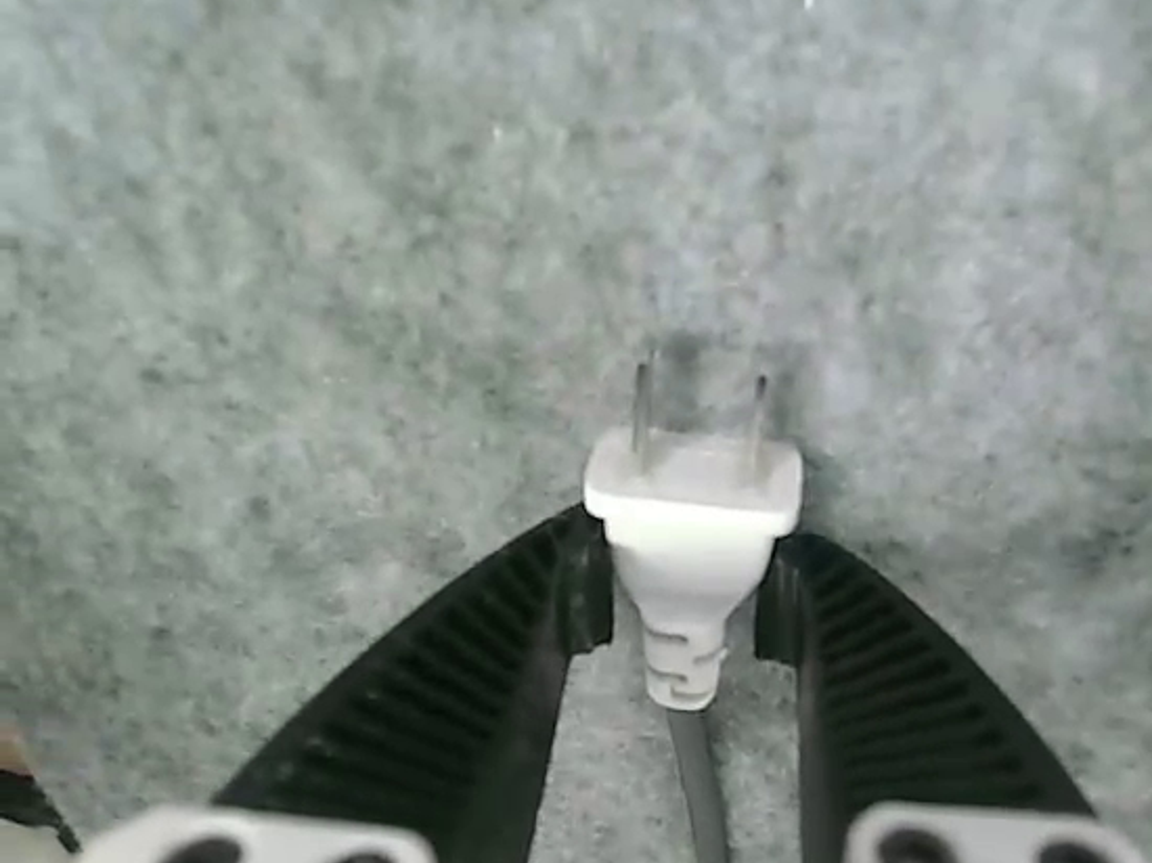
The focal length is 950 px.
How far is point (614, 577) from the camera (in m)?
0.126
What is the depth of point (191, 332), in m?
0.128
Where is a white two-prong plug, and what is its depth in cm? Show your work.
Position in the image: (692, 489)
Edges: (617, 568), (801, 505)
Apparent size = √((801 − 617)² + (568 − 505)²) = 194 px
Real size ≈ 2.5 cm
Distance from the camera = focal length × real size ÷ apparent size = 950 × 2.5 ÷ 194 = 12.2 cm
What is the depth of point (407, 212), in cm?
12.0
